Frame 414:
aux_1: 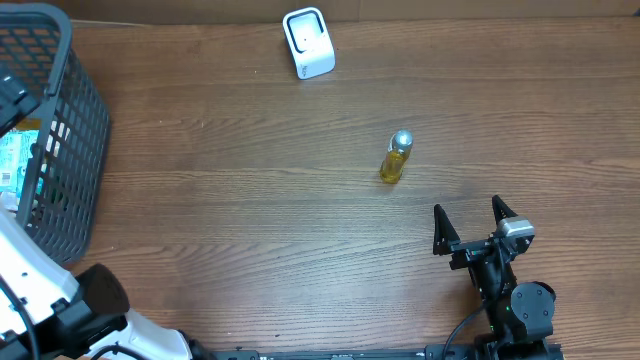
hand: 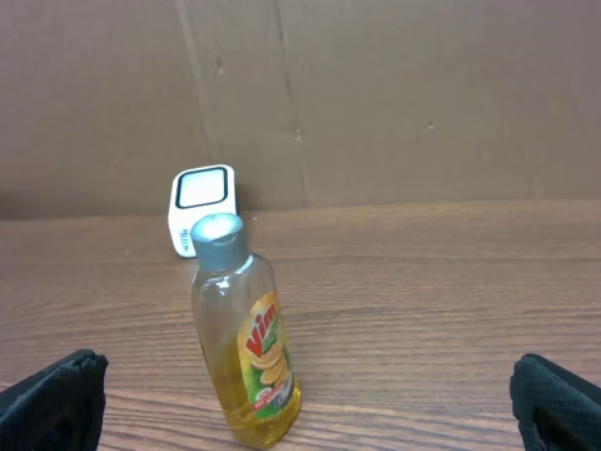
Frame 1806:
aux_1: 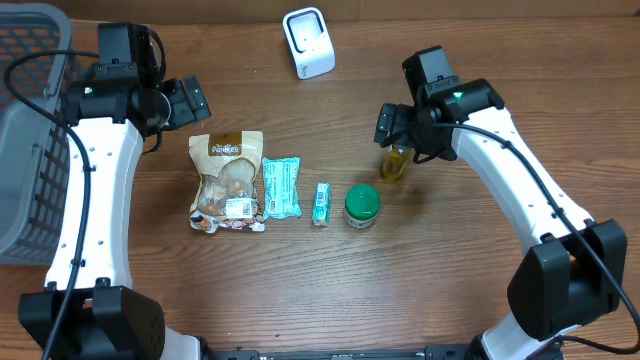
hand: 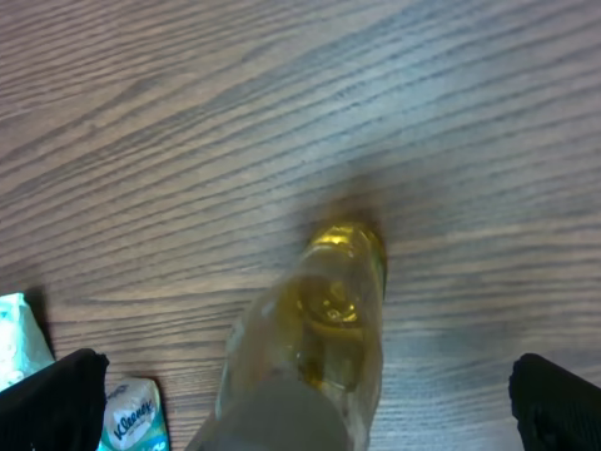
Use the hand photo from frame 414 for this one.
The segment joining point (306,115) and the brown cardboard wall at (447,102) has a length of 19.9cm.
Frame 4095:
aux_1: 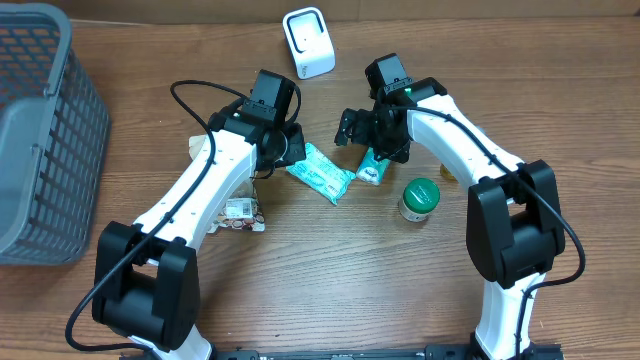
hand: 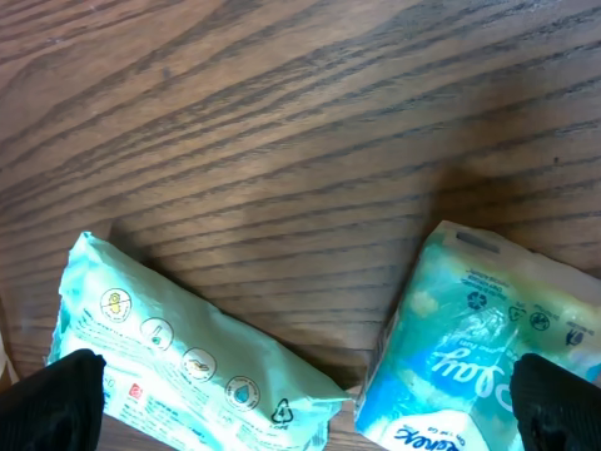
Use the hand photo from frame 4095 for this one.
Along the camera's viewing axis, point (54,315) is 21.7cm out.
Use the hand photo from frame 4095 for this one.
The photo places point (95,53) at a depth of 15.4cm.
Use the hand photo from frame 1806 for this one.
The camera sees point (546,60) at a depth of 19.0cm.
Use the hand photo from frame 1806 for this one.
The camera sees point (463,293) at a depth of 21.5cm.
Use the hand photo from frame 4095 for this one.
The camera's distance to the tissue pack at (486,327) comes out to 10.4cm.
